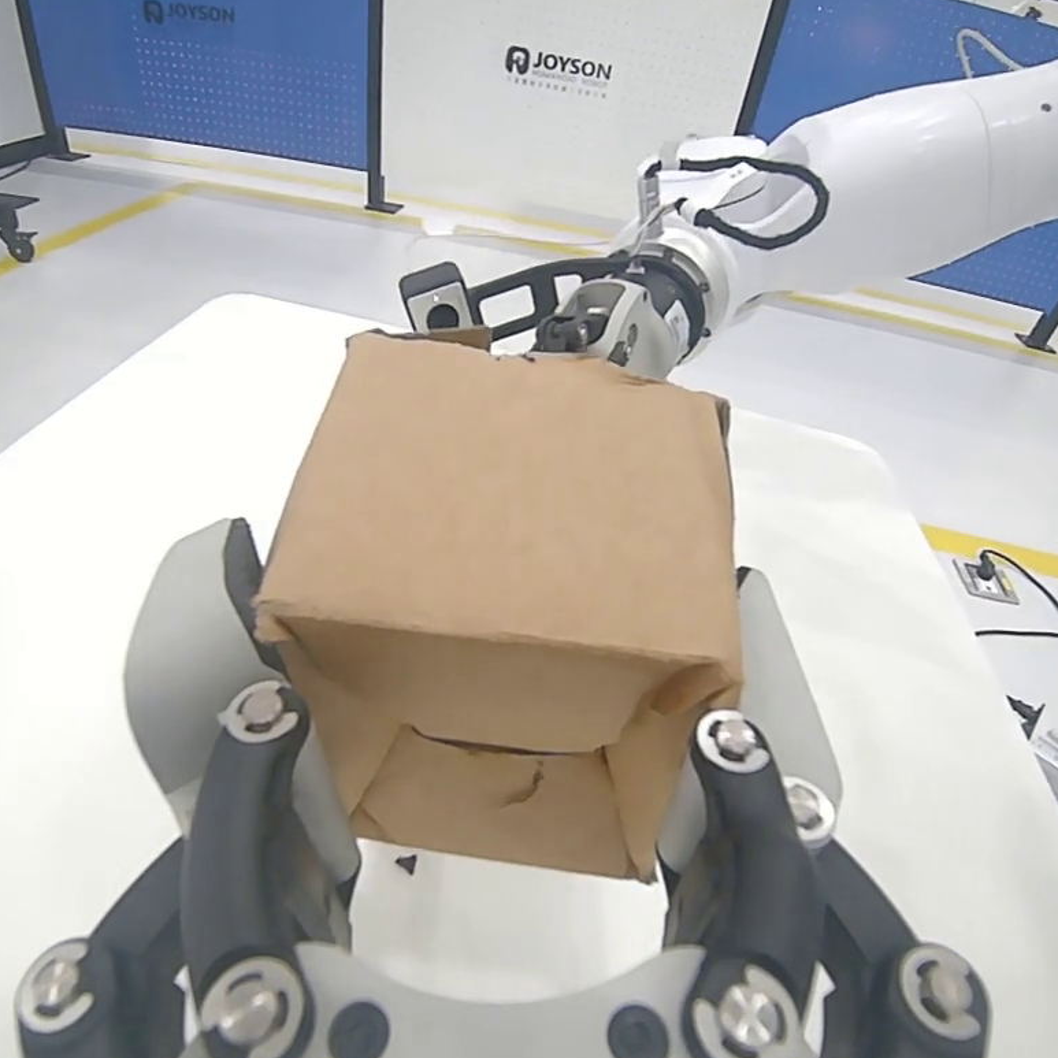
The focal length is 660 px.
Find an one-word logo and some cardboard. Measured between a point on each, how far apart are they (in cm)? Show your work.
One-word logo: at (527, 65), depth ≈ 244.3 cm
Cardboard: at (497, 601), depth ≈ 9.2 cm
Gap across the image ≈ 196.9 cm
Depth gap = 244.3 − 9.2 = 235.1 cm
Straight-line distance = √(gap across the image² + depth gap²) = √(196.9² + 235.1²) = 306.7 cm
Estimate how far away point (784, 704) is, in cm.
9.6
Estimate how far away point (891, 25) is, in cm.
214.9
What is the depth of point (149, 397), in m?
0.43
